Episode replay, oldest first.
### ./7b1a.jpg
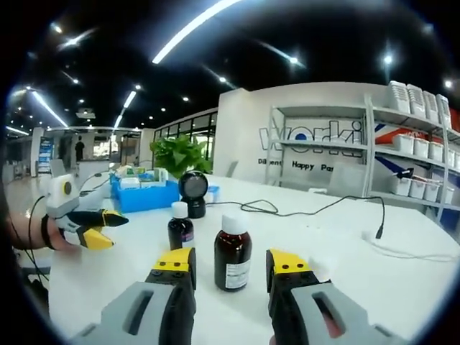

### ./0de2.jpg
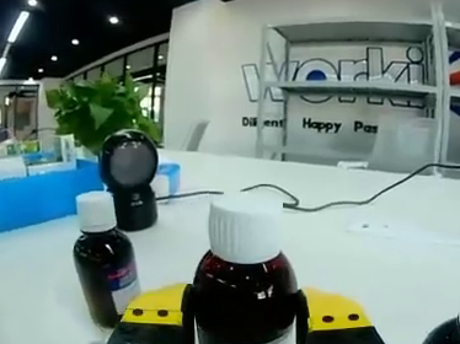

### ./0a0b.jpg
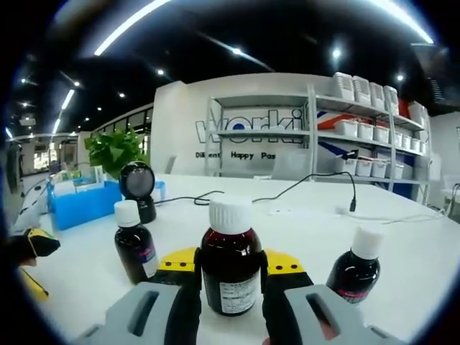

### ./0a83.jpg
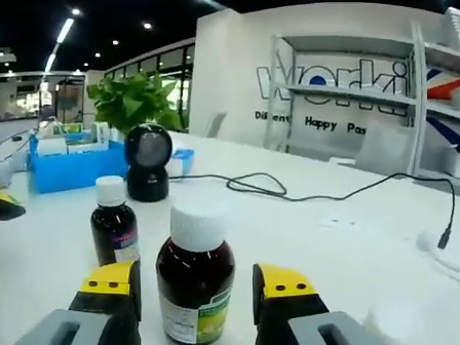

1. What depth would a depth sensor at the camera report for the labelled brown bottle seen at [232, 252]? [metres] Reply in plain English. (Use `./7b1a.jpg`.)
The distance from the camera to the labelled brown bottle seen at [232, 252] is 0.16 m.
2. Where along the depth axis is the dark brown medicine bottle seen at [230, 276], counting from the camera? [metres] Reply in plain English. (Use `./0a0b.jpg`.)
The dark brown medicine bottle seen at [230, 276] is at a depth of 0.09 m.
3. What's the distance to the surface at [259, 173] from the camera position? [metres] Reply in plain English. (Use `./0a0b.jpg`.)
The depth of the surface at [259, 173] is 2.48 m.
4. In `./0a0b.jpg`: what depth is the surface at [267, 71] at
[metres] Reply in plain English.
The distance between the lens and the surface at [267, 71] is 2.30 m.
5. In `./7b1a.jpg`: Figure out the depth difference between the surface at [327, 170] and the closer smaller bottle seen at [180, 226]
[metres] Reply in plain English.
The additional distance from the camera to the surface at [327, 170], beyond the smaller bottle seen at [180, 226], is 1.97 m.
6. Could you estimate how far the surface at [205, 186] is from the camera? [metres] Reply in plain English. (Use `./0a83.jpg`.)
The distance from the camera to the surface at [205, 186] is 0.48 m.
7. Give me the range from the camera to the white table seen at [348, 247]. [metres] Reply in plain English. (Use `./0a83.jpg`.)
From where the picture was taken, the white table seen at [348, 247] is about 0.27 m away.
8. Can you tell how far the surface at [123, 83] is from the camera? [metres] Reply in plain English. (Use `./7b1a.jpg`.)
The camera depth at the surface at [123, 83] is 2.54 m.
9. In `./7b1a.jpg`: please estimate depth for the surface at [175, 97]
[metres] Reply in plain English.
From where the picture was taken, the surface at [175, 97] is about 3.95 m away.
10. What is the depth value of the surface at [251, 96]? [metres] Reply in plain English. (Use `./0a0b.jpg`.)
The estimated depth of the surface at [251, 96] from the camera is 2.04 m.
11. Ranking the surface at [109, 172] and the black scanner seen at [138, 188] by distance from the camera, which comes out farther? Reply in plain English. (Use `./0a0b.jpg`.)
Checking the surface at [109, 172] against the black scanner seen at [138, 188], the farther from the camera turns out to be the surface at [109, 172].
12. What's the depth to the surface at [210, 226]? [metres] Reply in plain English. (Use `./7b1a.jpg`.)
Seen from the camera, the surface at [210, 226] lies at a depth of 0.39 m.
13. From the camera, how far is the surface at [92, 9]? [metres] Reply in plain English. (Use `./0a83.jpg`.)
The surface at [92, 9] lies at roughly 2.43 m from the camera.
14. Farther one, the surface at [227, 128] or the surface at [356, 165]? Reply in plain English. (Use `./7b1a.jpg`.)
Of the surface at [227, 128] and the surface at [356, 165], the one with the larger depth is the surface at [227, 128].
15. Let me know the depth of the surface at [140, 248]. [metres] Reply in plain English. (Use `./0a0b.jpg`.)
The surface at [140, 248] appears at a camera distance of 0.12 m.
